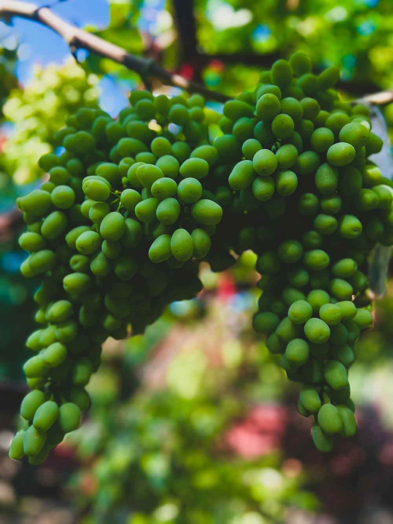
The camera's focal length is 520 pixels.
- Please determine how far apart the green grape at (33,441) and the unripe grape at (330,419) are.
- 0.156 m
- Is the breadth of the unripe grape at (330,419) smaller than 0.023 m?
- Yes
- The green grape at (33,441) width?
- 0.012 m
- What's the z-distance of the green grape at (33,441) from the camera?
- 0.274 m
